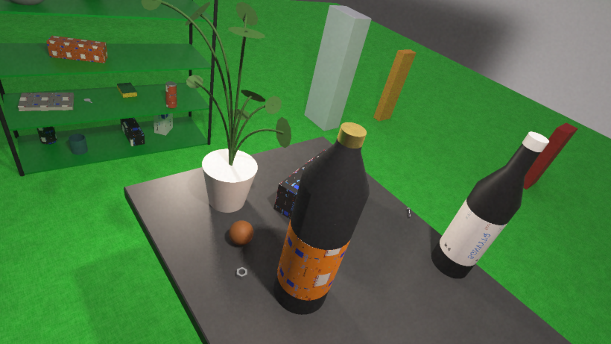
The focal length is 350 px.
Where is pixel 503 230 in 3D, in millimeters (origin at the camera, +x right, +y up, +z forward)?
(1172, -349, 2033)

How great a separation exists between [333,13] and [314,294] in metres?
2.025

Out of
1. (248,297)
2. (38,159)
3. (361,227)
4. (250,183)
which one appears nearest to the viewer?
(248,297)

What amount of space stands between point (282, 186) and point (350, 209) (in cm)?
27.7

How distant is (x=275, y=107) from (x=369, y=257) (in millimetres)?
329

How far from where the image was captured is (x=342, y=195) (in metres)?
0.400

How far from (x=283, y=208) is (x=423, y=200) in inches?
63.44

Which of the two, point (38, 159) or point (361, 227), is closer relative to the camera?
point (361, 227)

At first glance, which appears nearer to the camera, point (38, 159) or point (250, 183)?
point (250, 183)

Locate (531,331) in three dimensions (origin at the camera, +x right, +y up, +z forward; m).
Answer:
(0.397, -0.279, 0.602)

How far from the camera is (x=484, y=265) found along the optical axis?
5.832 ft

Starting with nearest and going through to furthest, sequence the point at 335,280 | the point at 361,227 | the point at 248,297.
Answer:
the point at 248,297, the point at 335,280, the point at 361,227

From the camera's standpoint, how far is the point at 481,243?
1.971 ft

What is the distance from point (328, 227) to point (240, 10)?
39.7cm

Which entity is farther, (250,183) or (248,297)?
(250,183)

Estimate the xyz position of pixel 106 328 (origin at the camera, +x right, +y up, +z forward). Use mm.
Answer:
(-663, -521, 1187)

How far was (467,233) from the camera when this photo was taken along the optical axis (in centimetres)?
60.3

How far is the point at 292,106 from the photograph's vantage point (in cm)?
271.4

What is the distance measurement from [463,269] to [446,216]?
1.486 m

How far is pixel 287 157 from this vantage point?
2.821ft

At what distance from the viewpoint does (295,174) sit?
27.62 inches

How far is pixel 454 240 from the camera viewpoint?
0.629m

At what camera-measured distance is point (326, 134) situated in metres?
2.483
